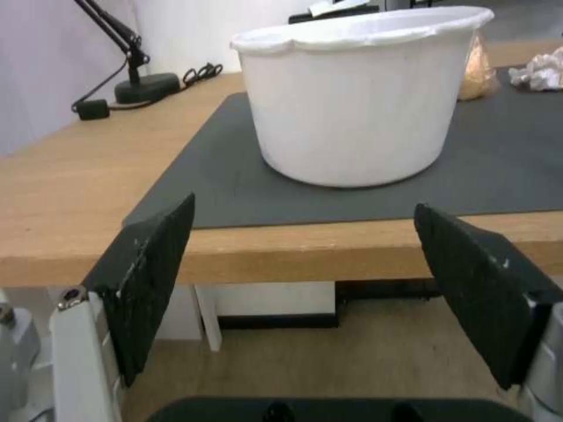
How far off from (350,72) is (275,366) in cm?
97.6

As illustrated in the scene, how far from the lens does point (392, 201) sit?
0.725 ft

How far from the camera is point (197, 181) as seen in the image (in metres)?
0.282

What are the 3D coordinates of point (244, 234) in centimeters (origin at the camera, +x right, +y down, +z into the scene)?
(-2.8, 1.2, 21.2)

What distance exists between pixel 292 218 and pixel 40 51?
94.4 cm

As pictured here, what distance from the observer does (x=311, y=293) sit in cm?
107.4

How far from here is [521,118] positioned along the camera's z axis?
0.316m

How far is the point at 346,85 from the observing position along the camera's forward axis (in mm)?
195

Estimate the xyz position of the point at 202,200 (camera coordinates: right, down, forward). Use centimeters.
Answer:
(-7.1, -0.7, 25.3)

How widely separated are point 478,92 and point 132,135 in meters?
0.489

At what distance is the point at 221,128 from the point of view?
1.319ft

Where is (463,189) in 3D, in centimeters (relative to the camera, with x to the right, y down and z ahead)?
(14.2, -1.3, 22.3)

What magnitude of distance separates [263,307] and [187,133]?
80.0 cm

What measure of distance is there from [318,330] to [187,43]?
2.878 ft

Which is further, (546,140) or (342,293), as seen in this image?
(342,293)

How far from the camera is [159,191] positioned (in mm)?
272

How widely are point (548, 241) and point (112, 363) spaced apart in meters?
0.232

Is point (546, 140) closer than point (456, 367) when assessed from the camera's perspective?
Yes

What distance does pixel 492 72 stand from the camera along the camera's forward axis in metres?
0.370

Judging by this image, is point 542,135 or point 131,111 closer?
point 542,135

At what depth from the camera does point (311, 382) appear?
975 mm

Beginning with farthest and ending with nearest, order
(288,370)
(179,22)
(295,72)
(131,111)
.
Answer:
(288,370), (179,22), (131,111), (295,72)

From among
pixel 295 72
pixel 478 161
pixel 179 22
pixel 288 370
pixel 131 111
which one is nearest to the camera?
pixel 295 72
